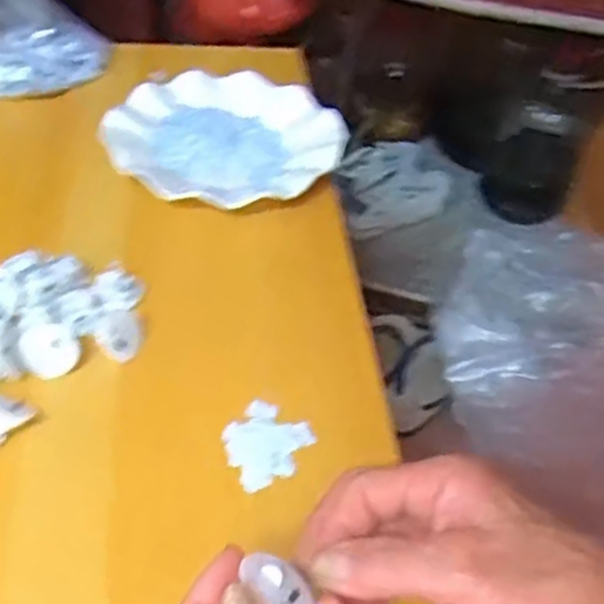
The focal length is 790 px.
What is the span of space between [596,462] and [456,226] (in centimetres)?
50.0

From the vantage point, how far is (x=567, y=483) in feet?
3.58

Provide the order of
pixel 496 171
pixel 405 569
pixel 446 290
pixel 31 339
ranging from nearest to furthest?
1. pixel 405 569
2. pixel 31 339
3. pixel 446 290
4. pixel 496 171

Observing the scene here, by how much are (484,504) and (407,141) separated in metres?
1.31

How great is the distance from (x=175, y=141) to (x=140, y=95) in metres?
0.07

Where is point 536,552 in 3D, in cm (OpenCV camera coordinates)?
(8.8, 9.4, 29.9)

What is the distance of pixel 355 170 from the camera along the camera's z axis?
4.602ft

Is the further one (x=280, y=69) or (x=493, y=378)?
(x=493, y=378)

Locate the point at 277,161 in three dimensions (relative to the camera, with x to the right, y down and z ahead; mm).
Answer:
(-20, -115, 647)

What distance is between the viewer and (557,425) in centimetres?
107.9

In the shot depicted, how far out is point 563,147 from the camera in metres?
1.38

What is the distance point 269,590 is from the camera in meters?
0.31

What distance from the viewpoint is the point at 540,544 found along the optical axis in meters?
0.30

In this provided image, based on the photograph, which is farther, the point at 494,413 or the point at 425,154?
the point at 425,154

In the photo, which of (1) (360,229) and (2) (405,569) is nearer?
(2) (405,569)

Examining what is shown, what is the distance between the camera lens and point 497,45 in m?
1.26

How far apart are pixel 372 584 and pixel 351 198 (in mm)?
1062

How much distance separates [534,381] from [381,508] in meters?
0.81

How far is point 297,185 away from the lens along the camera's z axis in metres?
0.61

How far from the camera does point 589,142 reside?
1353 millimetres

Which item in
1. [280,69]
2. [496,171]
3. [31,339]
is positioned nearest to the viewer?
[31,339]

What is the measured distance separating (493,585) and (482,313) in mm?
949

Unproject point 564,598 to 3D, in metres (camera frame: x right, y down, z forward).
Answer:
(0.096, 0.108, 0.292)
